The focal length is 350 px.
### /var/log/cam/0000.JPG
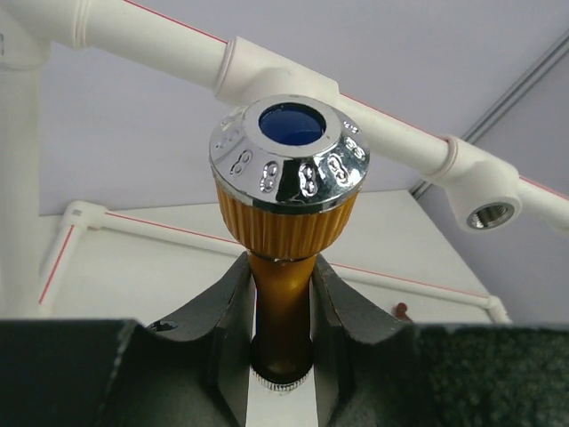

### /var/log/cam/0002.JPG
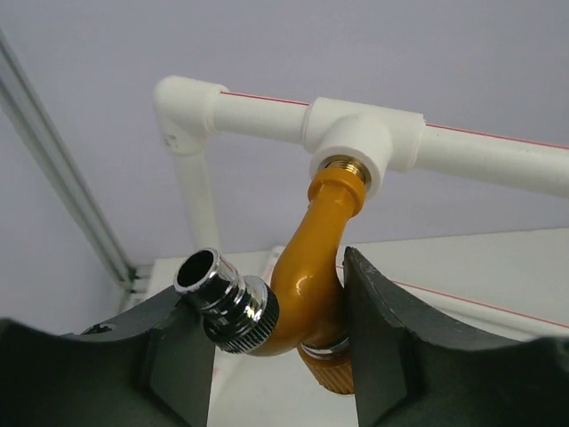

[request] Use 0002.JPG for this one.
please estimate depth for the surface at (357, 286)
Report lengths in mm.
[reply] About 116 mm.
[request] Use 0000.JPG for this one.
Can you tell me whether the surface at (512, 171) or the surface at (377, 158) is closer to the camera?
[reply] The surface at (512, 171).
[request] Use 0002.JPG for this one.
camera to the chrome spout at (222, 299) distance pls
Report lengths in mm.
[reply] About 99 mm.
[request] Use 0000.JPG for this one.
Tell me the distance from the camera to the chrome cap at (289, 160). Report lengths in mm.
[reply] About 88 mm.
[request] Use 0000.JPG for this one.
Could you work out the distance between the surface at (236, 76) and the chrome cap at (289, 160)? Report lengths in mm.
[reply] About 101 mm.
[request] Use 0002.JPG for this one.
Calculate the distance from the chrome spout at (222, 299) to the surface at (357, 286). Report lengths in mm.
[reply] About 45 mm.
